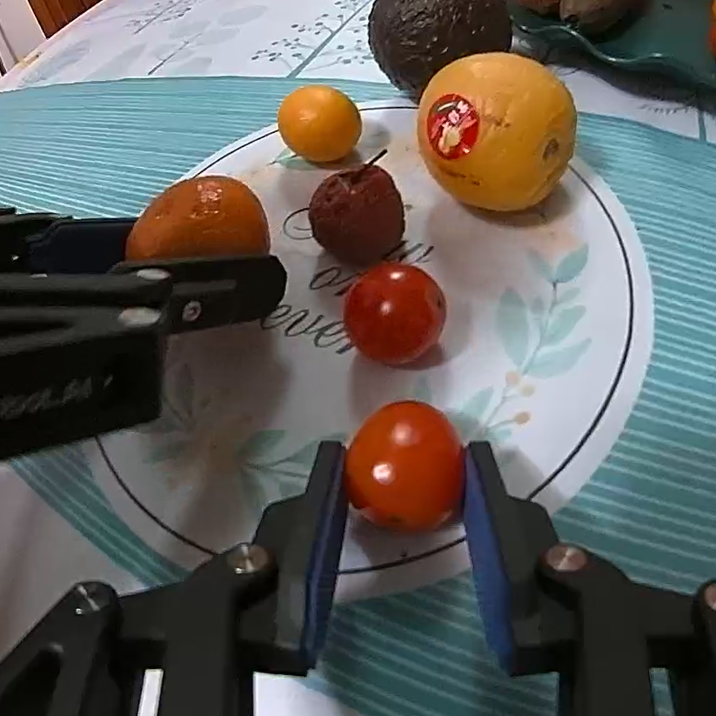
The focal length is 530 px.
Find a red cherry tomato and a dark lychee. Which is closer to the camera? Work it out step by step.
Red cherry tomato: at (404, 465), depth ≈ 11.0 cm
Dark lychee: at (358, 214), depth ≈ 16.1 cm
Comparison: 11.0 < 16.1
Closer to the camera: red cherry tomato
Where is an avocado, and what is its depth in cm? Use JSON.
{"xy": [438, 21], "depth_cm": 18.4}
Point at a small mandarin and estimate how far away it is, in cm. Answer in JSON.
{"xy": [319, 123], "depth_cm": 19.2}
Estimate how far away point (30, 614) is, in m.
0.116
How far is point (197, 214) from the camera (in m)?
0.137
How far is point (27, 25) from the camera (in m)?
1.020
